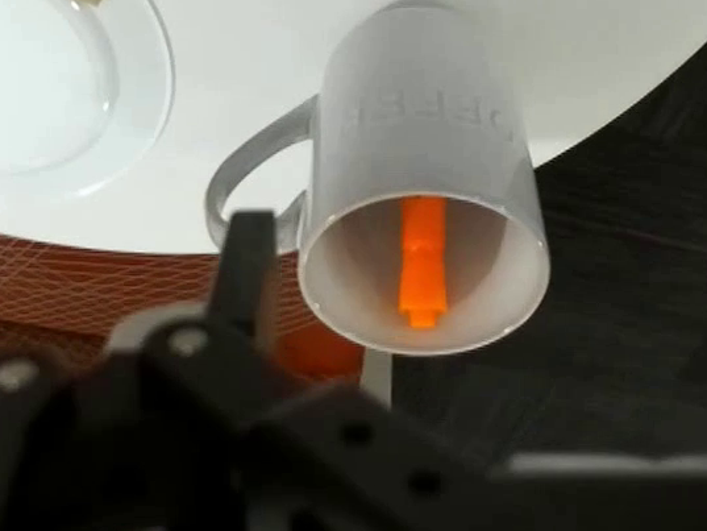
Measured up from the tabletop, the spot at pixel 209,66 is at 0.0 in.
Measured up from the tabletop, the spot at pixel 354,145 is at 3.7 in.
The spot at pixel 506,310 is 4.0 in above the tabletop.
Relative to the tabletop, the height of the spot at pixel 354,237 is 3.2 in.
